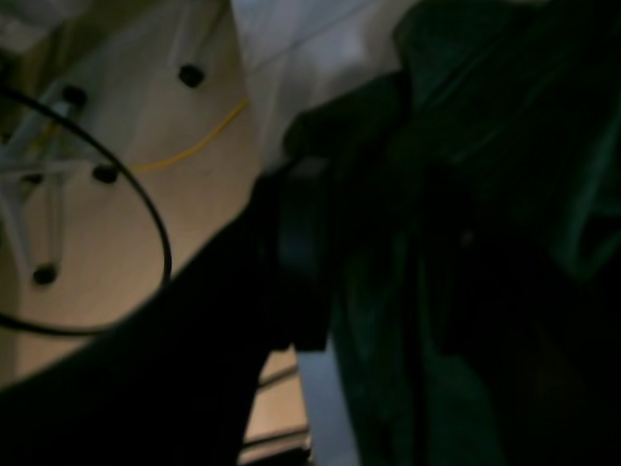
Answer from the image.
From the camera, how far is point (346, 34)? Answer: 20.8 centimetres
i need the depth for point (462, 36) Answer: 16.2 centimetres
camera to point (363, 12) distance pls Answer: 20.4 centimetres
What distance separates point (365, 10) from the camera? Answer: 20.4 centimetres
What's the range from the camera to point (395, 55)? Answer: 18.9 centimetres
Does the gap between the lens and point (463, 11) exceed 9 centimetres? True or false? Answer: true
